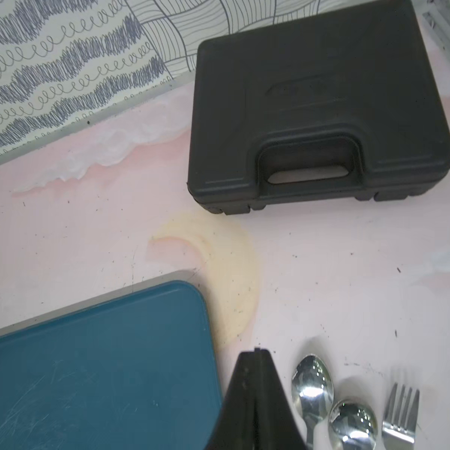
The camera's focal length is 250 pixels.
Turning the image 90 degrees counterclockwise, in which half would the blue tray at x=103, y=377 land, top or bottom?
bottom
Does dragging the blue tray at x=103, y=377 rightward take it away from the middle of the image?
no
